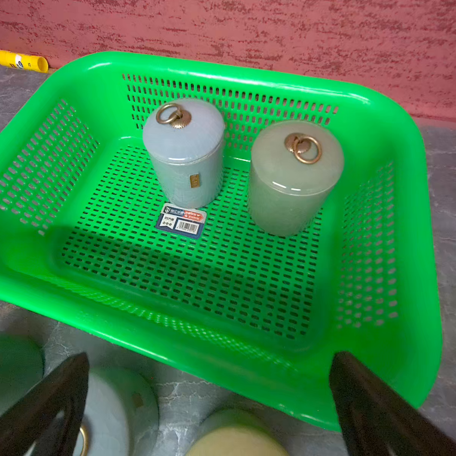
<question>Fingertips: closer than 30 centimeters to the small sticker at x=180, y=220? Reply YES or NO.</question>
<answer>YES</answer>
<question>With respect to the gripper, is the green basket at x=243, y=306 located on the left or on the right? Answer in a sentence.</question>
<answer>To grasp the green basket at x=243, y=306, the jaws have to slide right.</answer>
<question>How far must the end effector move forward until its tips are level with the green basket at x=243, y=306? [centimeters] Answer in a sentence.</question>
<answer>The green basket at x=243, y=306 lies ahead of the gripper tips, along the gripper axis, by 13.5 centimeters.</answer>
